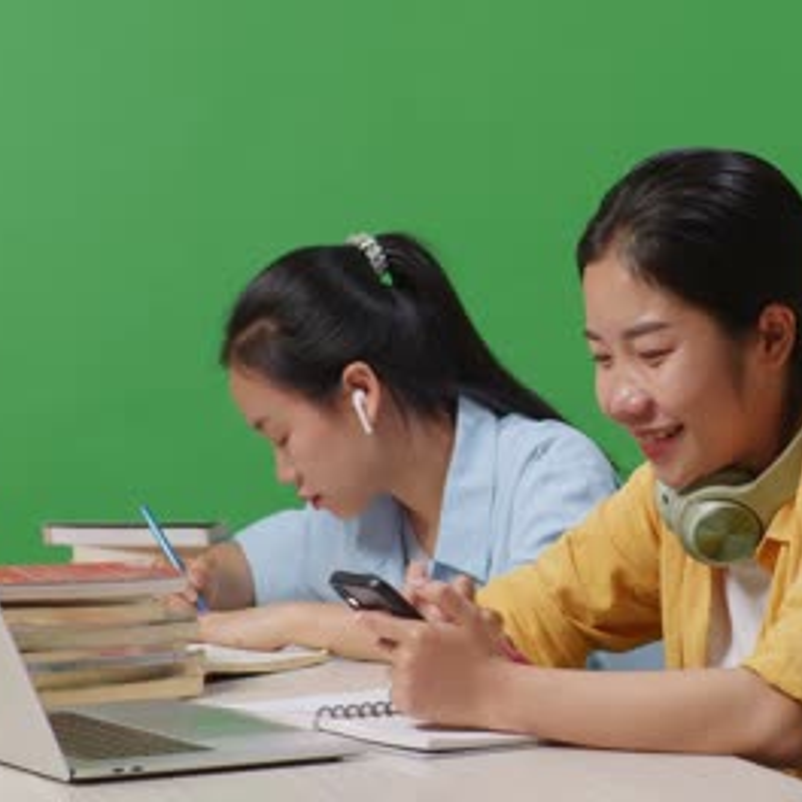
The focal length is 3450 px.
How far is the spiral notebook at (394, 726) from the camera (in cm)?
262.0
